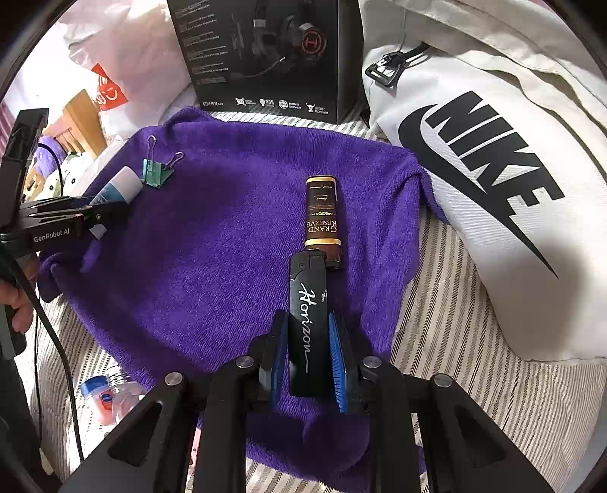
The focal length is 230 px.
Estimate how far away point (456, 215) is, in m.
0.132
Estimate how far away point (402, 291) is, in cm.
10.8
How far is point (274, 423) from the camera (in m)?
0.104
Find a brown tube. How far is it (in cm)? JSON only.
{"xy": [321, 189], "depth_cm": 16.8}
